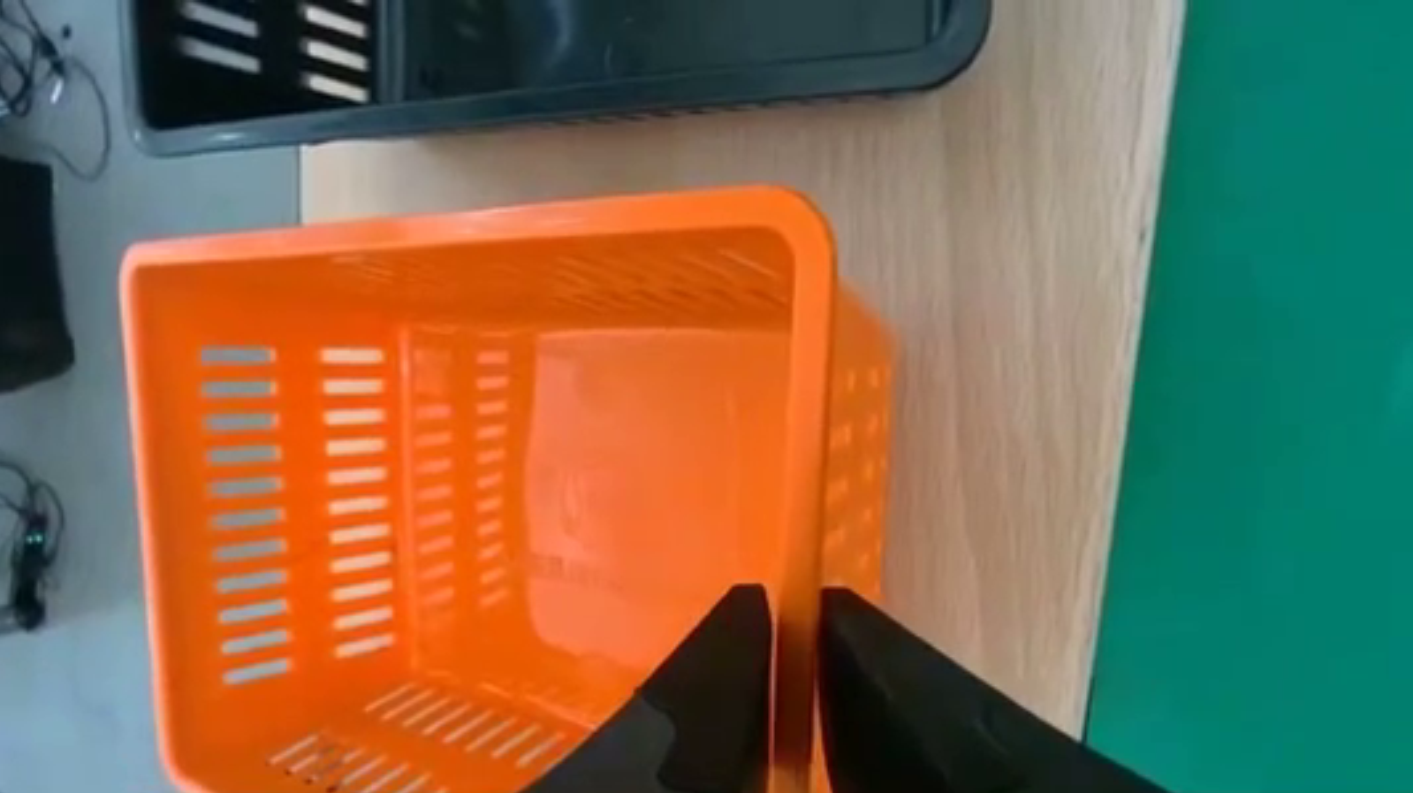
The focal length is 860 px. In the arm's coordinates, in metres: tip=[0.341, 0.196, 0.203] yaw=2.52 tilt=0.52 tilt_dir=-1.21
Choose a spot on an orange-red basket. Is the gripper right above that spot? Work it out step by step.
Orange-red basket: at (475, 505)
Spot straight below the gripper: (909, 563)
Error right in the image ~ -0.102 m
Error up in the image ~ 0.008 m
Image right, in the arm's axes = (cos(yaw), sin(yaw)) = (cos(2.52), sin(2.52)) = (-0.813, 0.582)
Image up, in the arm's axes = (-sin(yaw), cos(yaw)) = (-0.582, -0.813)
Move = error right * image right + error up * image up = -0.102 * (-0.813, 0.582) + 0.008 * (-0.582, -0.813) = (0.078, -0.066) m
Goal = tip + move = (0.341, 0.196) + (0.078, -0.066) = (0.419, 0.130) m
Length of the move = sqrt(0.078**2 + (-0.066)**2) = 0.102 m
Lined up (within 0.02 m)? 0.102 >= 0.02, so no
